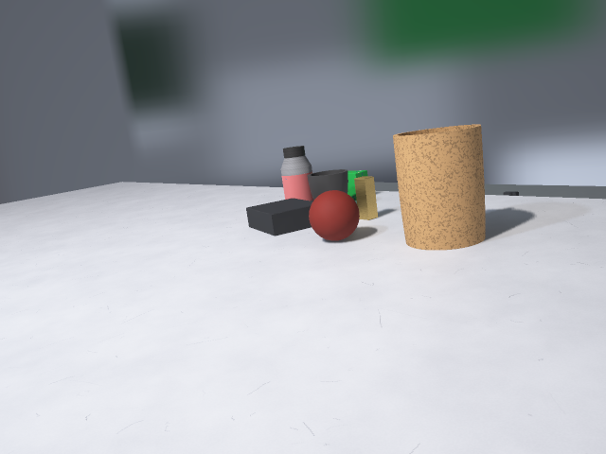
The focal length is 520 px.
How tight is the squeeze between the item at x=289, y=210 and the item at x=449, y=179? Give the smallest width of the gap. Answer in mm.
139mm
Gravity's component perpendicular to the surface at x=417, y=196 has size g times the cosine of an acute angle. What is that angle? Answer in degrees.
89 deg
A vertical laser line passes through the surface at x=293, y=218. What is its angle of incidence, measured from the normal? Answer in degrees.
90 deg
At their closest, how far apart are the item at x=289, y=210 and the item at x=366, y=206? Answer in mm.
41mm
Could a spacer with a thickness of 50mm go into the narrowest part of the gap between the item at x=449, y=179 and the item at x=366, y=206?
yes
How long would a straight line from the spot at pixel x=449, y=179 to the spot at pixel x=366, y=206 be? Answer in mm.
183mm
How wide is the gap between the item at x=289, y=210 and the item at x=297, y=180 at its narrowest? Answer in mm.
21mm
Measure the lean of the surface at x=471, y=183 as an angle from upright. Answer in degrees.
1 deg
